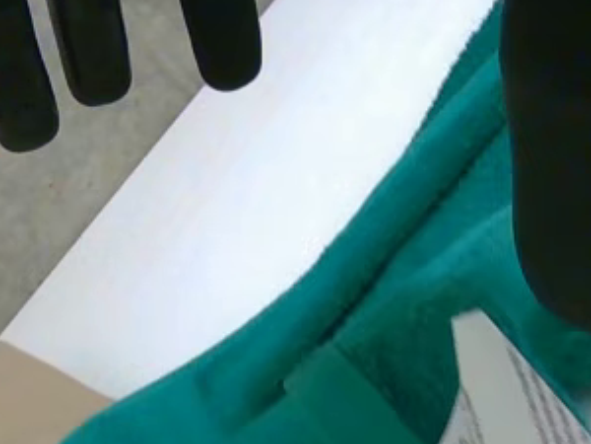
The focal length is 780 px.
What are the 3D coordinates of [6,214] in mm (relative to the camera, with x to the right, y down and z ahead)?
(-252, -7, 654)

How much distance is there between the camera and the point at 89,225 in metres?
0.69

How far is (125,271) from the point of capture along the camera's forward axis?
56.2 centimetres

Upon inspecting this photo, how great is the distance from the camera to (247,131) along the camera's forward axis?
58.5 centimetres

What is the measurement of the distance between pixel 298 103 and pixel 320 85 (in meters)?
0.02

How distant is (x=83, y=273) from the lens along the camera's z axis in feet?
2.03

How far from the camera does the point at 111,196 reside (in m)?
0.70

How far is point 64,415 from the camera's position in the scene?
37.0 cm

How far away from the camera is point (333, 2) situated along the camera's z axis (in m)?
0.64

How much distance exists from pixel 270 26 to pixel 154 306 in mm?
326

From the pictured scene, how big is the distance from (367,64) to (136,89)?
26.4 cm

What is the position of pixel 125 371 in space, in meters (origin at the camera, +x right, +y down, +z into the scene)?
(-0.104, 0.091, 0.458)

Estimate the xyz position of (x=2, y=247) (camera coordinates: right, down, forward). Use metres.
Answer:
(-0.256, 0.022, 0.655)

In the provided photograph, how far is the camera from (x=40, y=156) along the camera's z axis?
663 mm

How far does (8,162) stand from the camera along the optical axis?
0.65 meters
